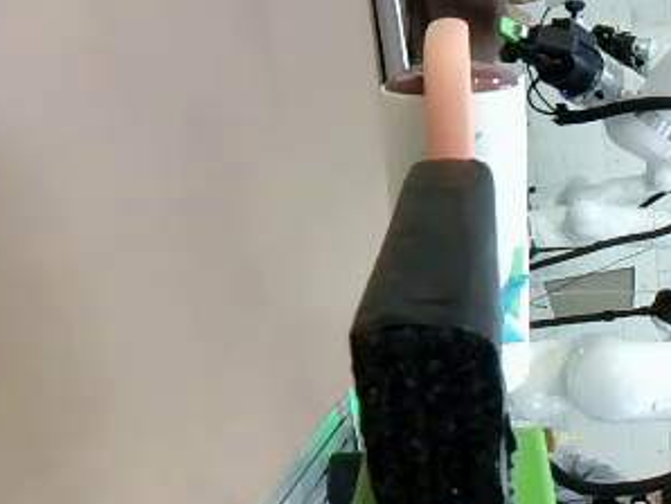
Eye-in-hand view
Q1. Say the depth of the surface at (215, 451).
A1. ~0.405m

Q2. What's the depth to the surface at (332, 367)?
A2. ~0.602m

Q3. Tell me the distance from the camera to the surface at (102, 435).
A3. ~0.312m

Q4. From this vantage point, how far off is the surface at (449, 311)?
A4. ~0.095m

